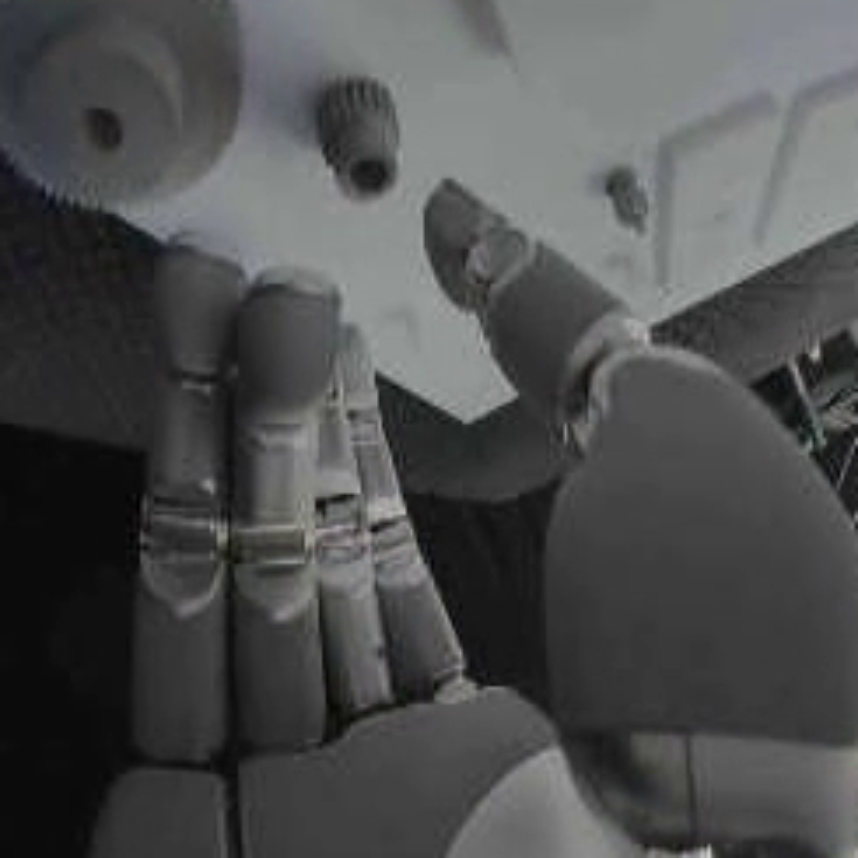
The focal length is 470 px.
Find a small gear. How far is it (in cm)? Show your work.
Location: (365, 127)
Edges: (358, 78), (358, 197)
Span in the image = 197 - 78 = 119 px
Actual span ≈ 2.6 cm
Depth = focal length × actual span / span in the image = 470 × 2.6 / 119 = 10.3 cm
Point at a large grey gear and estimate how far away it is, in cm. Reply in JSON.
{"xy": [106, 40], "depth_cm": 5.8}
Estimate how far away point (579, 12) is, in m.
0.105
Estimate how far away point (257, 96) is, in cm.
10.1
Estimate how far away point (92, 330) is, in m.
0.147
